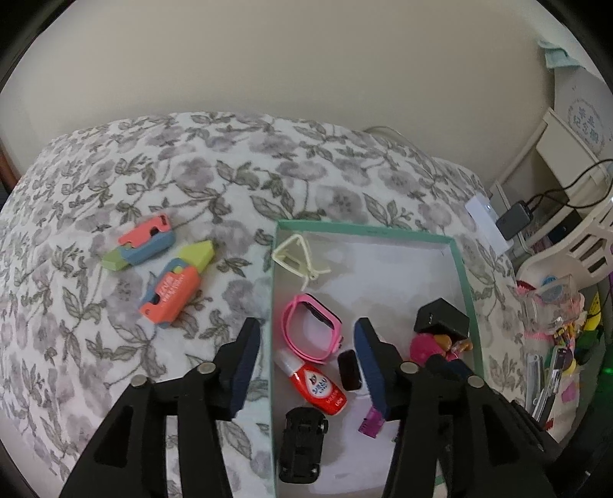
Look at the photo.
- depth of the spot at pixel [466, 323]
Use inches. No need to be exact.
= 8
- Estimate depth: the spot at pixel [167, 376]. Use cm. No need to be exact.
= 18
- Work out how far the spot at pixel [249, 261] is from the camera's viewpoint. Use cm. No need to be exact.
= 25
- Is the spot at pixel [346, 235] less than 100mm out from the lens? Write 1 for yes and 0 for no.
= 0
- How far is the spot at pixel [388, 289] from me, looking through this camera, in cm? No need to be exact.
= 25
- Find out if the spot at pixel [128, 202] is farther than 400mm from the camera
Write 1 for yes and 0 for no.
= 0
